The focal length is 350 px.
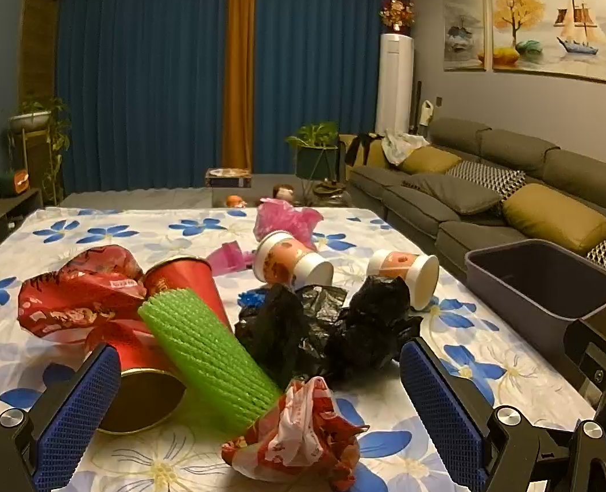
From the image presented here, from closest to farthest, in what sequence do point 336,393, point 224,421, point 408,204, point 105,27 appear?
point 224,421
point 336,393
point 408,204
point 105,27

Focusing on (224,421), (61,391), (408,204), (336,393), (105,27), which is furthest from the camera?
(105,27)

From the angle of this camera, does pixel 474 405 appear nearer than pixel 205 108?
Yes

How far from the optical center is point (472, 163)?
87.92 inches

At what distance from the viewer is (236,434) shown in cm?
24.1

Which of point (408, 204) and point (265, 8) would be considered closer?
point (408, 204)

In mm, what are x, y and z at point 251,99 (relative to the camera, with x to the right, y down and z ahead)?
(-468, -1406, 3129)

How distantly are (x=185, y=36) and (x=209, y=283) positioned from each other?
326.0cm

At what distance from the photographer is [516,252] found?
548mm

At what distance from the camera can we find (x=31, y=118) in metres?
1.620

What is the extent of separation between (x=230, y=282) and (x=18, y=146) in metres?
2.246

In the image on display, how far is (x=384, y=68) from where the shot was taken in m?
3.134

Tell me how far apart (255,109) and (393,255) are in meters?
3.082

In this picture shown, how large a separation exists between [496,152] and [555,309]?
2.047 metres

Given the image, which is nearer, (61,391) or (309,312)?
(61,391)

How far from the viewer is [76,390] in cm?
7.3

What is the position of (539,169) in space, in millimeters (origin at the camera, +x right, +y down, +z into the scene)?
(1488, -467, 1780)

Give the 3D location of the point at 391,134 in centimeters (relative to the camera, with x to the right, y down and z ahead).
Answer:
(78.4, -95.9, 287.7)

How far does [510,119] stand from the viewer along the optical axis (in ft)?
7.186

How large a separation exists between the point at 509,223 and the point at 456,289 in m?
1.609

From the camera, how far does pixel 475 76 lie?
247.7 cm

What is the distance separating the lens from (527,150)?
187.8 cm

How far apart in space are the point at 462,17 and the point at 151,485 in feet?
11.546
